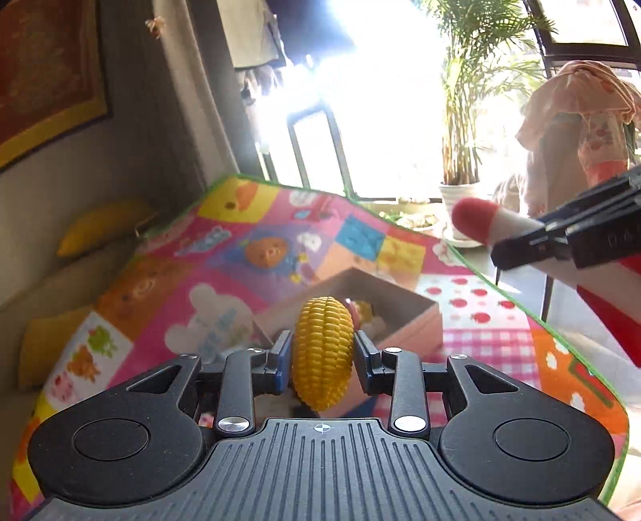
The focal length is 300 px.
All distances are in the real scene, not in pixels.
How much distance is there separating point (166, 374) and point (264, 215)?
2.184ft

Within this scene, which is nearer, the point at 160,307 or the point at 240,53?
the point at 160,307

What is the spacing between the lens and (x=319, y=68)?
2360mm

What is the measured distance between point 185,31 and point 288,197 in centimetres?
59.0

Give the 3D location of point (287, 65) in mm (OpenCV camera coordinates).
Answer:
(-237, -1369, 1728)

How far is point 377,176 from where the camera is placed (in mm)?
2677

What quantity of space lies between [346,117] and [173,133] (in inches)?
84.27

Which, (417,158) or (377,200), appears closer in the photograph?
(417,158)

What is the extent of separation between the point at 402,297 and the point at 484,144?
4.972 feet

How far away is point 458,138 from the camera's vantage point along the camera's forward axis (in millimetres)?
1538

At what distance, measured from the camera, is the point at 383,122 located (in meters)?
2.296

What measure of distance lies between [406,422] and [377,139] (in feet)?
8.793

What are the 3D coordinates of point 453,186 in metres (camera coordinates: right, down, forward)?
(0.769, -0.455, 1.588)

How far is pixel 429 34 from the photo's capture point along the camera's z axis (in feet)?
4.377

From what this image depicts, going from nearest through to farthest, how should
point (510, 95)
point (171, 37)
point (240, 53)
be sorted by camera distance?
1. point (171, 37)
2. point (510, 95)
3. point (240, 53)

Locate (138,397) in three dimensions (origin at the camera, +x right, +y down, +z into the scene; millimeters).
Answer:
(-49, 35, 63)

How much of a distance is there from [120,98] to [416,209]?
2.168 metres

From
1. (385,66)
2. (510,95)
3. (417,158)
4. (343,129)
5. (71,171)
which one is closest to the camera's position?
(71,171)

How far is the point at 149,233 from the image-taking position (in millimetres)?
785

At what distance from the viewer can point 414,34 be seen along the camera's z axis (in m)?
1.521

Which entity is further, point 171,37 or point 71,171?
point 71,171

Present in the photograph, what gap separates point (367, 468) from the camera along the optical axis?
4.8cm

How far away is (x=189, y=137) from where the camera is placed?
693 mm
